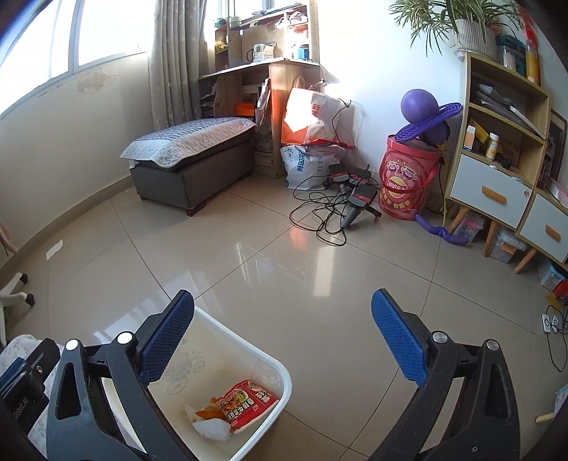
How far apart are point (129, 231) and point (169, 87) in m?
1.011

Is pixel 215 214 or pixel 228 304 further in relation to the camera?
pixel 215 214

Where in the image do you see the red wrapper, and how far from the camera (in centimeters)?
[249,404], 31.2 centimeters

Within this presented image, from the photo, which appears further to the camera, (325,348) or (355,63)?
(355,63)

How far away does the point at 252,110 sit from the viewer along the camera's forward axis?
1385 mm

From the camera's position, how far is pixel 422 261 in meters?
0.708

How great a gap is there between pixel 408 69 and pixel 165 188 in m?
1.359

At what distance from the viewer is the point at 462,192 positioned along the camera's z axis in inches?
24.74

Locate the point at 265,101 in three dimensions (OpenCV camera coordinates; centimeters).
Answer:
(-9.9, -68.8, 101.3)

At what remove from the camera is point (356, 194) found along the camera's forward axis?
2.901 ft

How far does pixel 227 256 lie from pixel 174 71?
1342 millimetres

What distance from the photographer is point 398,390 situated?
0.374 metres

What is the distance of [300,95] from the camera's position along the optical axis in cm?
97.5

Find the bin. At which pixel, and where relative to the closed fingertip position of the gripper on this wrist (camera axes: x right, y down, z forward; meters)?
[277, 376], offset (-0.010, 0.150, 0.109)

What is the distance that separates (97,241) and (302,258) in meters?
1.082

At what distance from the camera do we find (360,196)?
873 millimetres

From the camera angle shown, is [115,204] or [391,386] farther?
[115,204]

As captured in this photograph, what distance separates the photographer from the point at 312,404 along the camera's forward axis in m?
0.380

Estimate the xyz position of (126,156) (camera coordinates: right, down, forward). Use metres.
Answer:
(-0.924, -0.441, 0.990)
